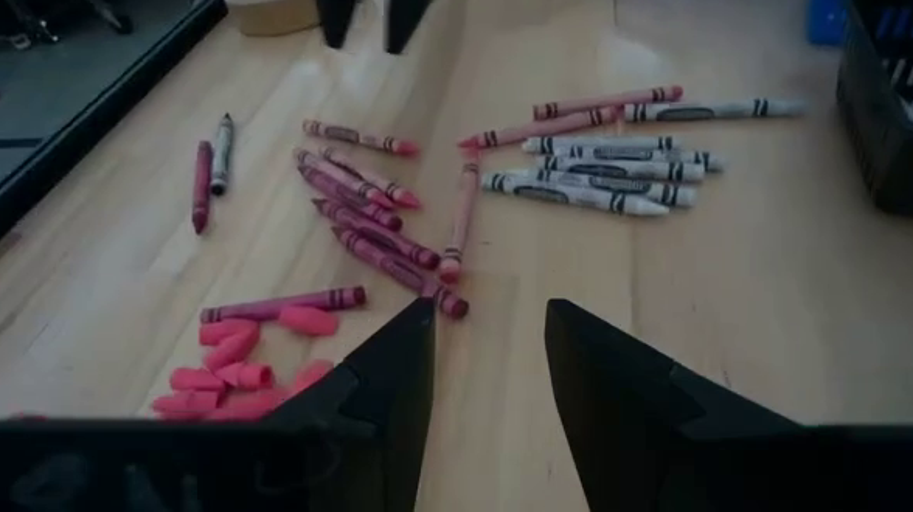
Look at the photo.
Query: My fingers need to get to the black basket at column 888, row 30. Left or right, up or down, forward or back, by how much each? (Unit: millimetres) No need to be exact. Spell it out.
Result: One hundred ninety-seven millimetres right, sixty-seven millimetres up and one hundred fifty-nine millimetres forward.
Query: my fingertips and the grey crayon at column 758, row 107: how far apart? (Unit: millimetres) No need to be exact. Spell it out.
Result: Two hundred thirty-six millimetres.
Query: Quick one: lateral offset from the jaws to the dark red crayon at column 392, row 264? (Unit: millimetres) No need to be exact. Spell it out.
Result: Thirty-seven millimetres left.
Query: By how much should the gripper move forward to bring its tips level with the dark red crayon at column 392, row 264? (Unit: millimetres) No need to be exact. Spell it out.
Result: One hundred twenty-two millimetres.
